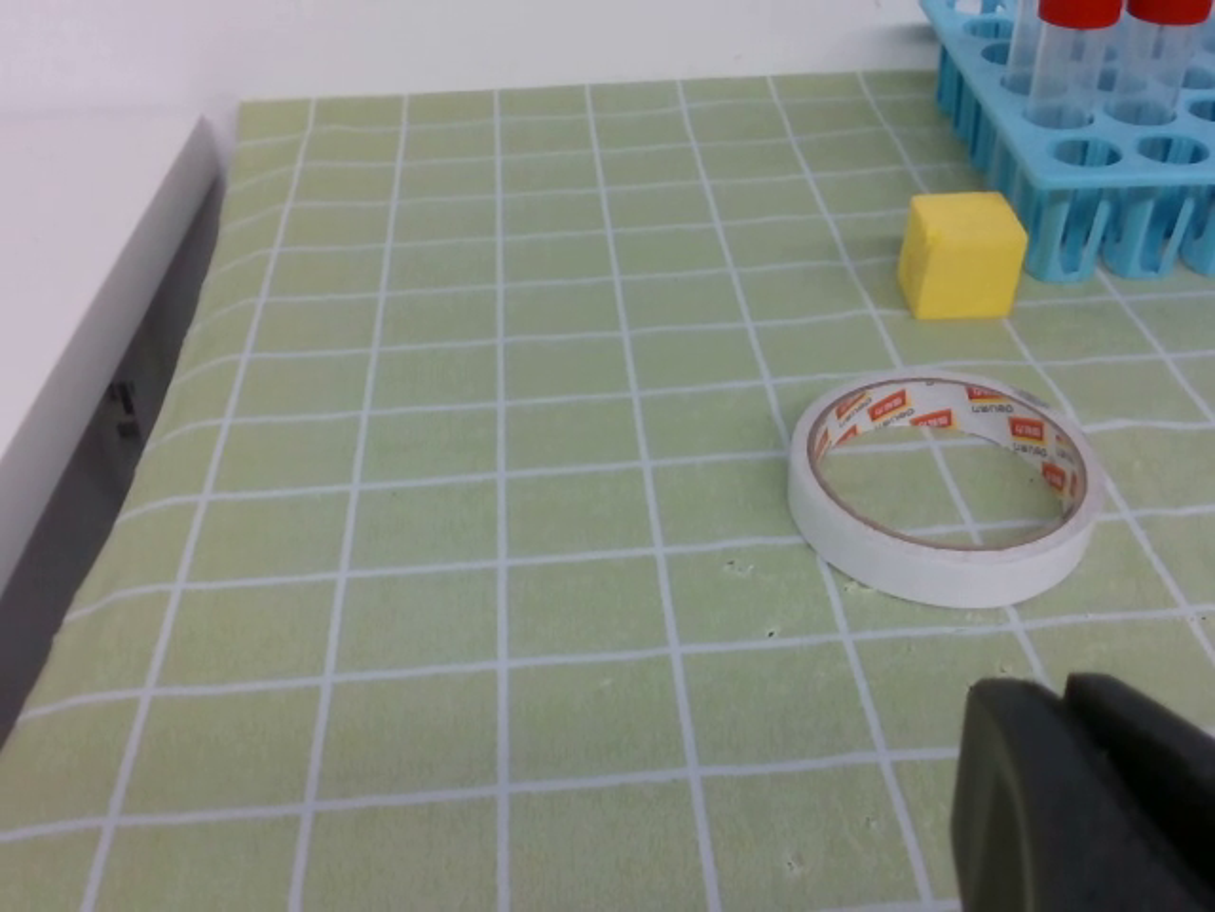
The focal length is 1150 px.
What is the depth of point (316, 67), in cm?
65.2
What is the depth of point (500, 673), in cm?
33.0
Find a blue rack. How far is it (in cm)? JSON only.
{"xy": [1111, 189], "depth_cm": 45.2}
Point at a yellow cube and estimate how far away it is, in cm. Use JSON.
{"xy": [963, 246], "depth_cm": 44.3}
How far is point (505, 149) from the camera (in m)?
0.605
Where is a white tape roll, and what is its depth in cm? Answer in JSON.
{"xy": [908, 569], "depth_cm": 34.0}
